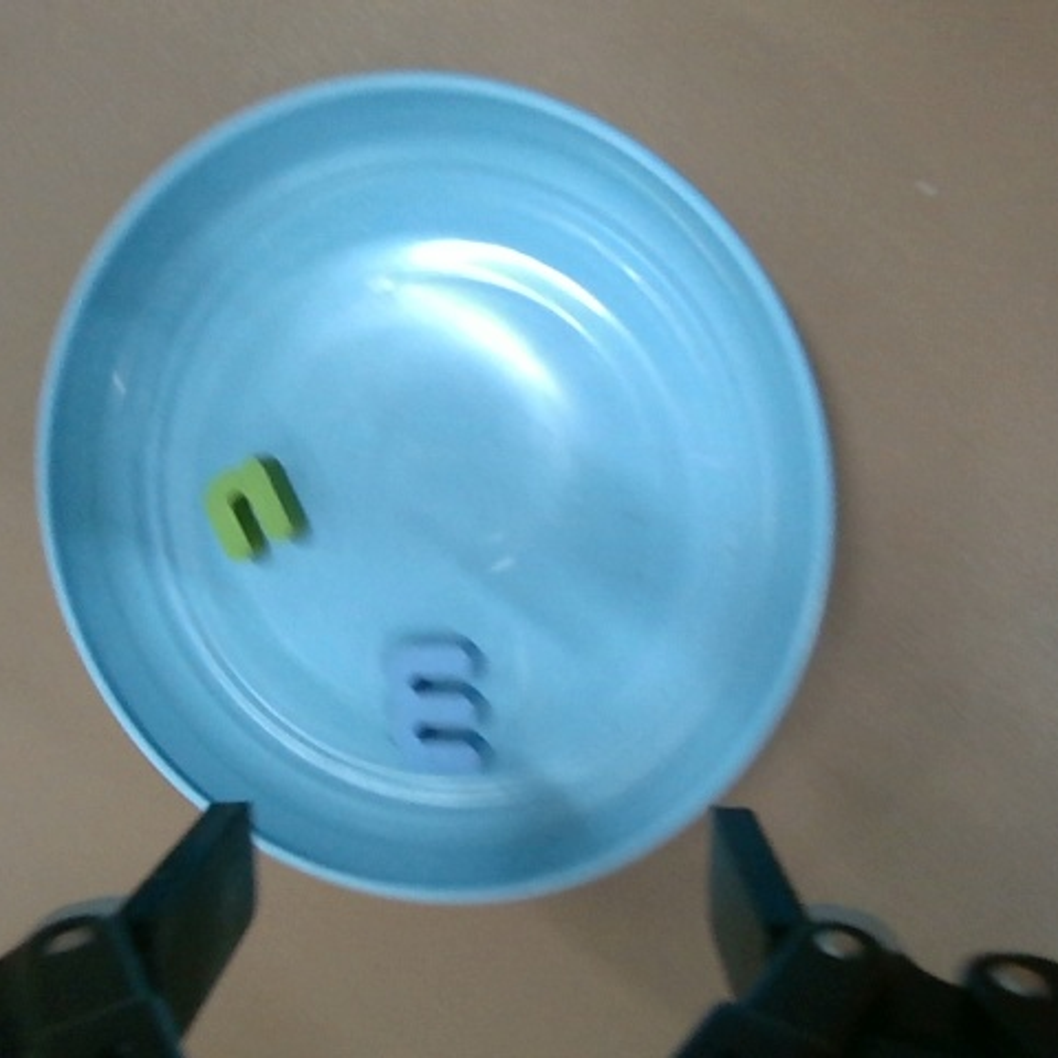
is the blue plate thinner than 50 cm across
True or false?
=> true
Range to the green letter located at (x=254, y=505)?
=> 22.9 cm
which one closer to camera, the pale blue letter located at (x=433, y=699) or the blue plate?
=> the blue plate
